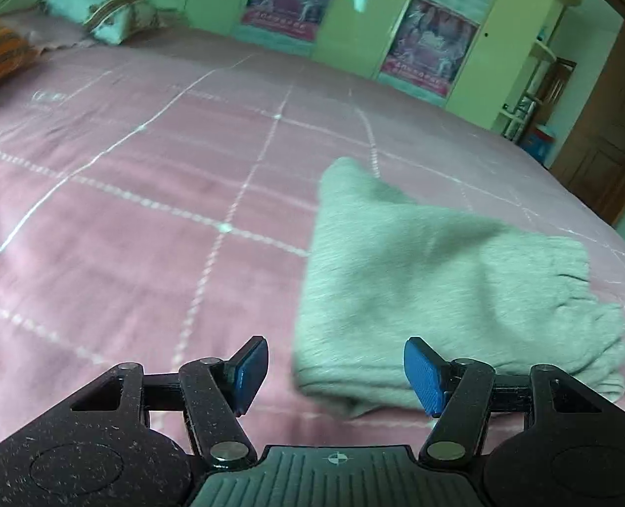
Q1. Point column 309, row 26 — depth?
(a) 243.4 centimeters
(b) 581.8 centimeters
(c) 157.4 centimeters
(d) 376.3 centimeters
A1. (c) 157.4 centimeters

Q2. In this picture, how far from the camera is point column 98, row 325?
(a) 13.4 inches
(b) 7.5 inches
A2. (b) 7.5 inches

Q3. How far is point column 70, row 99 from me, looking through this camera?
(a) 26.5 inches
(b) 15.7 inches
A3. (b) 15.7 inches

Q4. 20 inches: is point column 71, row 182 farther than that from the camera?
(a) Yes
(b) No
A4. (b) No

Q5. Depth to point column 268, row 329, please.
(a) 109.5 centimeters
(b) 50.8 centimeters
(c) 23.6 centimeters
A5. (c) 23.6 centimeters

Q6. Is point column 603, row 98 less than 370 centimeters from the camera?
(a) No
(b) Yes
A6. (b) Yes

